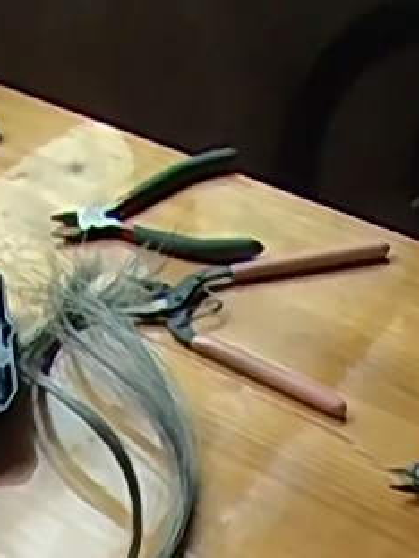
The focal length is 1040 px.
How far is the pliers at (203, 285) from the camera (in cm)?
56.6
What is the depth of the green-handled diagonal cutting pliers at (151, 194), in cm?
62.4
